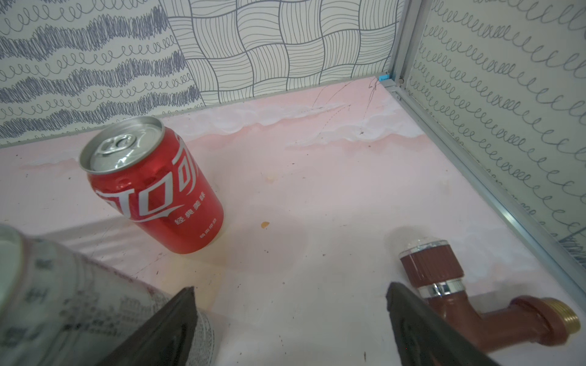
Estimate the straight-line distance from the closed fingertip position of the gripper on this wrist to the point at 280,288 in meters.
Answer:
0.097

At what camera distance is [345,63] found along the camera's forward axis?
40.3 centimetres

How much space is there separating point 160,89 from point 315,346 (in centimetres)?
43.6

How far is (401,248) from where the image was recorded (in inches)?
7.60

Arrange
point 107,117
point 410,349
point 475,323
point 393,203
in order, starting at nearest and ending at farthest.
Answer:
1. point 410,349
2. point 475,323
3. point 393,203
4. point 107,117

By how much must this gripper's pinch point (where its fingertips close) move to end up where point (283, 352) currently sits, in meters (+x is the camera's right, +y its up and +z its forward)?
(-0.006, -0.072, 0.060)

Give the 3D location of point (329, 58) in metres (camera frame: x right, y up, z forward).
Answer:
(0.075, 0.214, 0.390)

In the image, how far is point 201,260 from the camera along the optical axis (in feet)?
0.672

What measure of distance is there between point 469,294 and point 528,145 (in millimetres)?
195

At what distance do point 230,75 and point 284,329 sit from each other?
0.379 metres

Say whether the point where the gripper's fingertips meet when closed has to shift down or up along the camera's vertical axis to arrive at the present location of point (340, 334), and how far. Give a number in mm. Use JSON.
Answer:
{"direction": "down", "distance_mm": 62}

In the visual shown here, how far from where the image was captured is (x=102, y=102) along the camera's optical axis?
37.7cm

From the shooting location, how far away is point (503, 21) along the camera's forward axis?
0.782 ft

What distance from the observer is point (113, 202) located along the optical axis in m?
0.137

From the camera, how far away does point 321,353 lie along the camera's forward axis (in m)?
0.153

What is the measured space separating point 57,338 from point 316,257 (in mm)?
166

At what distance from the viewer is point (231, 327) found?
168 mm

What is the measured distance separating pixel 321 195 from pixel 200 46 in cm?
30.8

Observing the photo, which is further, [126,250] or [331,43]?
[331,43]

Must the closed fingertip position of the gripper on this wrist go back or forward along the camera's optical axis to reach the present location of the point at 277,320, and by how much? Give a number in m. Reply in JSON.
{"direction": "forward", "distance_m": 0.073}

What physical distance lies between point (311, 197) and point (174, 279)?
0.158 meters

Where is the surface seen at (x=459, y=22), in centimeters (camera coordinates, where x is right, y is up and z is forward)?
(24.2, 20.8, 29.2)

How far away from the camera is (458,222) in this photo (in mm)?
202

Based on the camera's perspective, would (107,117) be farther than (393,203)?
Yes

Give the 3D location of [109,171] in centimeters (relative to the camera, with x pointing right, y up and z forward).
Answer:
(-11.0, 0.4, 12.4)

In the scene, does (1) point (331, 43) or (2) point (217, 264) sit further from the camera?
(1) point (331, 43)

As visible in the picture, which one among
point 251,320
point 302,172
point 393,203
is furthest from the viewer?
point 302,172
